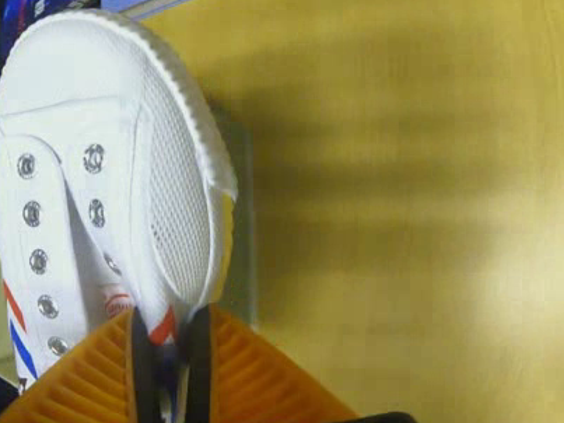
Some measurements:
Operator: What's the distance to pixel (454, 2) from the camera position?
Robot: 351 millimetres.
Operator: What's the distance to pixel (371, 100) from the camera position?
Robot: 394 millimetres.
Operator: What's the distance to the pale wooden tabletop at (528, 167) from the camera position?
Robot: 332 millimetres.
Operator: What's the distance to pixel (550, 154) from the camera position?
Robot: 322 millimetres.
Operator: What's the distance to pixel (545, 114) from the camera position?
Robot: 322 millimetres.
